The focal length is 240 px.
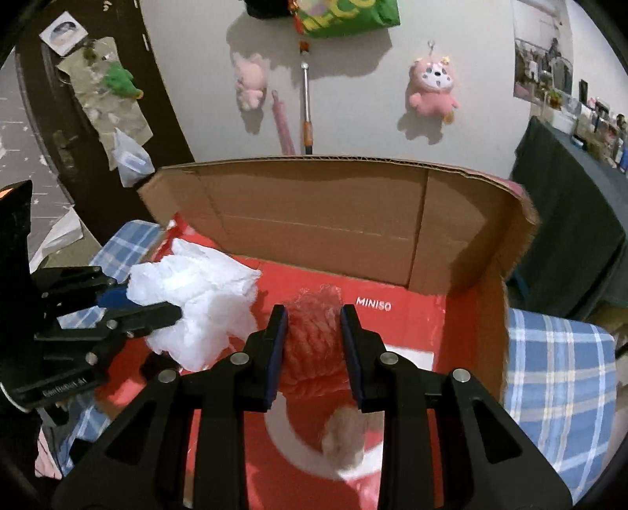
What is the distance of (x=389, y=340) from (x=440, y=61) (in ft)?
2.931

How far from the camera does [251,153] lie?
124.8 centimetres

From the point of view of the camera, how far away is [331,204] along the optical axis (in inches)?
7.52

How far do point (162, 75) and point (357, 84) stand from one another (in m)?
1.163

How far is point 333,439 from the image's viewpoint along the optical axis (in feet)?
0.451

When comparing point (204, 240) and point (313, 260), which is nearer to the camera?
point (313, 260)

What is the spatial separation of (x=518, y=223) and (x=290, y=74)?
3.432 feet

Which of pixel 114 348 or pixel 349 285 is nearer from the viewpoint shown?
pixel 114 348

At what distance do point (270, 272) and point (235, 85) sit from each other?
3.628ft

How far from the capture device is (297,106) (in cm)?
94.1

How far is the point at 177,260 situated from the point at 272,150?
3.839 feet

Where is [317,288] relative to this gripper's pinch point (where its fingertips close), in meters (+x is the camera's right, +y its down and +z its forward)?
(0.005, 0.004, 0.124)

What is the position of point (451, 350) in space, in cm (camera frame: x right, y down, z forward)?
(12.4, 8.9, 17.6)

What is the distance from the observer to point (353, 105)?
855 millimetres

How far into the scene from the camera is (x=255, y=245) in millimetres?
276

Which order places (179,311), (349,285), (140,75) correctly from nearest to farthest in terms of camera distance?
(179,311) < (349,285) < (140,75)

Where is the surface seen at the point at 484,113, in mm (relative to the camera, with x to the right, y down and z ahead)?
(657, -521, 636)

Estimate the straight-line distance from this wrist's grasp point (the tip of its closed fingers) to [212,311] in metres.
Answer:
0.060

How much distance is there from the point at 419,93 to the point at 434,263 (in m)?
0.773

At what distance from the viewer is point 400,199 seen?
163mm

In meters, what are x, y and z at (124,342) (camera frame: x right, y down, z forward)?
(-0.112, 0.055, 0.104)

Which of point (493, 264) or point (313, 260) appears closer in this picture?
point (493, 264)

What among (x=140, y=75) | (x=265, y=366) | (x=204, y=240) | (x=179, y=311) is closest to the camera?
(x=265, y=366)

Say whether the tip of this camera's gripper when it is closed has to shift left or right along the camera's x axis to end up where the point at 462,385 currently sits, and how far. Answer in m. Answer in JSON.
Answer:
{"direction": "right", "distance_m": 0.047}

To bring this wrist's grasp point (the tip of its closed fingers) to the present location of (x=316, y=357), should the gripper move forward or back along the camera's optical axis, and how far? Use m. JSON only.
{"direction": "back", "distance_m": 0.029}

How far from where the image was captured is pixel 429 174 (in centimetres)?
13.8

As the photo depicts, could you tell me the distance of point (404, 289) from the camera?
9.10 inches
